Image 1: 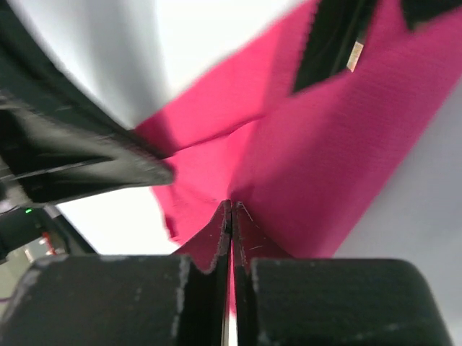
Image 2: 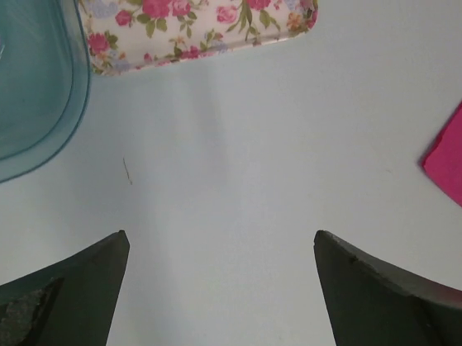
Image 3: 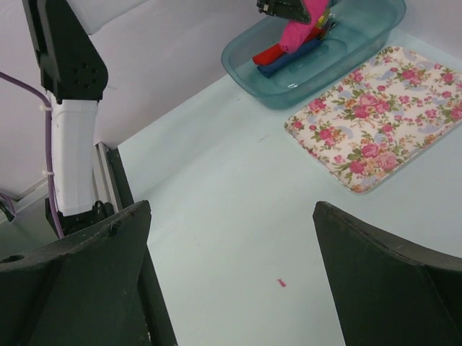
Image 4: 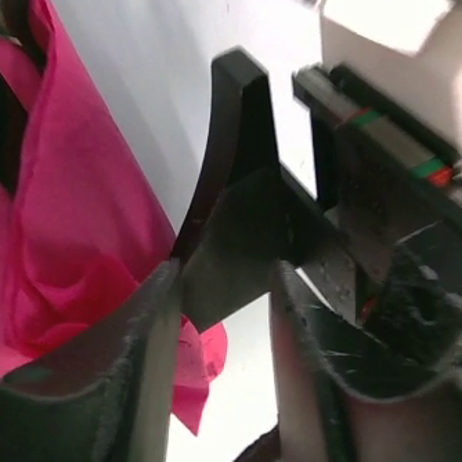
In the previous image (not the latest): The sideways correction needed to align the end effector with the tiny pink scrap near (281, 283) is eight centimetres to the right.
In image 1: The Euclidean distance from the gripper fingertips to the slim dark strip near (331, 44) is nine centimetres.
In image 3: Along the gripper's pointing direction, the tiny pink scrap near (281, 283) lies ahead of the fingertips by six centimetres.
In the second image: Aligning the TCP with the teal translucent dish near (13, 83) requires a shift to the left.
